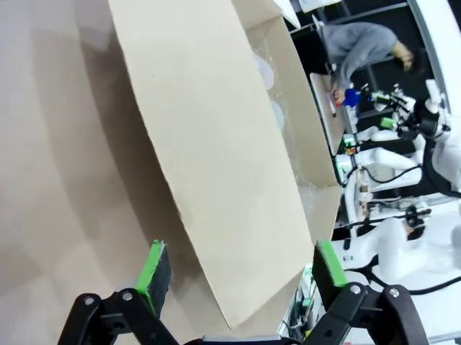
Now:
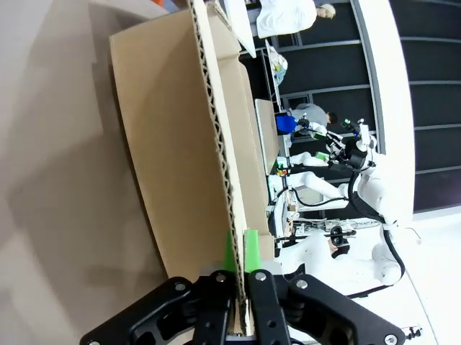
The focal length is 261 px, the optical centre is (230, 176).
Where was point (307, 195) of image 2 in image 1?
[378, 171]
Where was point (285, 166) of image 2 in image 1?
[353, 144]
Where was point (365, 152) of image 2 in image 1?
[437, 114]
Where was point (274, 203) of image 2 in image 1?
[344, 185]
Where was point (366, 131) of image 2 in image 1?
[433, 86]
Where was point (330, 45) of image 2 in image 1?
[379, 12]
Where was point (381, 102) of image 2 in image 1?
[440, 65]
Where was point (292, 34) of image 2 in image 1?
[337, 5]
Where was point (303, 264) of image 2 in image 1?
[377, 256]
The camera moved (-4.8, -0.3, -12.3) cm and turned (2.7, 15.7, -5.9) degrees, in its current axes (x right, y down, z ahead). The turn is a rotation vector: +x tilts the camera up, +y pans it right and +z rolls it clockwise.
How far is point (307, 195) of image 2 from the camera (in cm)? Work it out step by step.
Same point in image 1: (378, 171)
Lens distortion: too large to triangulate
Estimated depth: about 271.7 cm
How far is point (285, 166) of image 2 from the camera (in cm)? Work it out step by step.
Same point in image 1: (353, 144)
Lens distortion: too large to triangulate
Estimated depth: about 288.6 cm
